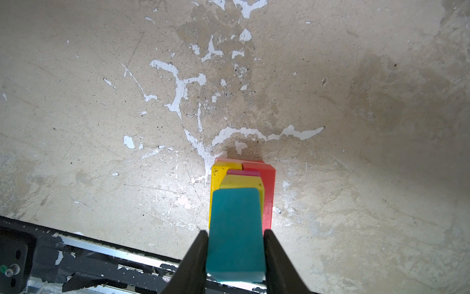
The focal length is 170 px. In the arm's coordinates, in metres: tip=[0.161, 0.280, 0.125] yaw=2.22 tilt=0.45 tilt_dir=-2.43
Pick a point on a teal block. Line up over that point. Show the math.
Teal block: at (235, 249)
Spot straight below the gripper: (232, 241)
Gap right in the picture ≈ 0.001 m
Gap up in the picture ≈ 0.002 m
Picture right, in the arm's axes = (cos(yaw), sin(yaw)) = (cos(2.22), sin(2.22)) = (-0.605, 0.797)
Picture up, in the arm's axes = (-sin(yaw), cos(yaw)) = (-0.797, -0.605)
Move = gap right × picture right + gap up × picture up = 0.001 × (-0.605, 0.797) + 0.002 × (-0.797, -0.605) = (-0.002, 0.000) m
Goal = tip + move = (0.161, 0.280) + (-0.002, 0.000) = (0.159, 0.280) m
Length of the move = √((-0.002)² + 0.000²) = 0.002 m
Lined up before moving (within 0.02 m)? 0.002 < 0.02, so yes
